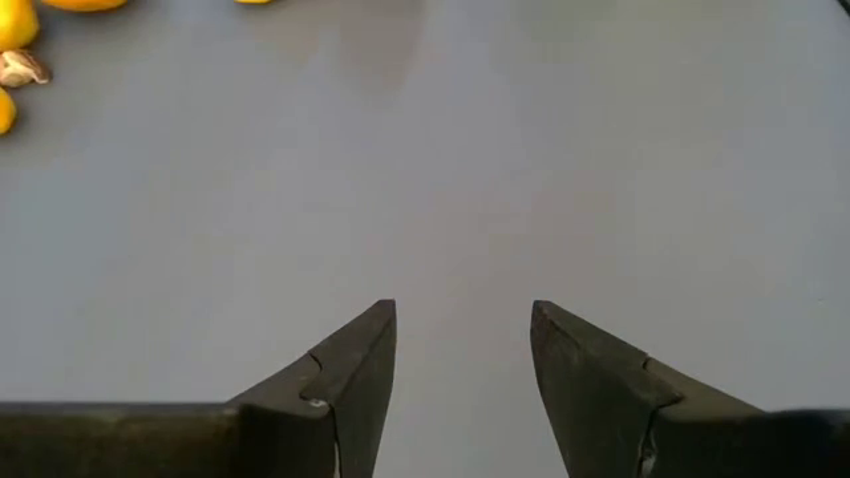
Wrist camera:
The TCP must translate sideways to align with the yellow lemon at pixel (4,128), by 335 millimeters to the left.
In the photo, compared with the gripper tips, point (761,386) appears lower.
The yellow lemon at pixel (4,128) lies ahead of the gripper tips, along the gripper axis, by 238 millimeters.
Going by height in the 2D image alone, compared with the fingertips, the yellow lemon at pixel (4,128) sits higher.
